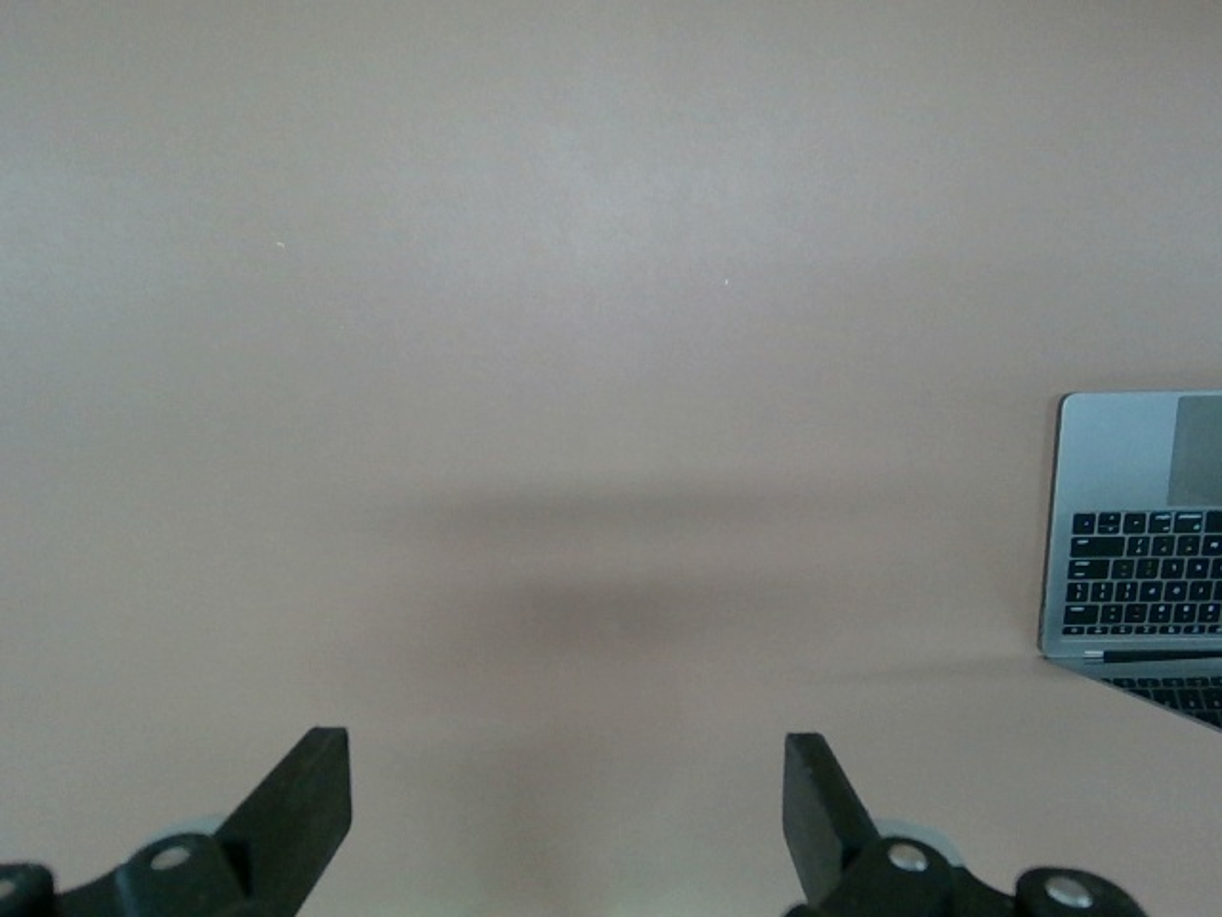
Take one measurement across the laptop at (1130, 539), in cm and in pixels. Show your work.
Real size ≈ 23.4 cm
Edges: (1130, 392), (1130, 692)
Size in pixels = 692 − 392 = 300 px
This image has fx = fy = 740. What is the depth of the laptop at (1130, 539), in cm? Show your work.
Depth = focal length × real size / size in pixels = 740 × 23.4 / 300 = 57.7 cm
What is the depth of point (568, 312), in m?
0.547
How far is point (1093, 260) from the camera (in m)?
0.533
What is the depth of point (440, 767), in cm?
61.4
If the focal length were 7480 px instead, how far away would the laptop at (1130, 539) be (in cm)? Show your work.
Depth = focal length × real size / size in pixels = 7480 × 23.4 / 300 = 583.4 cm
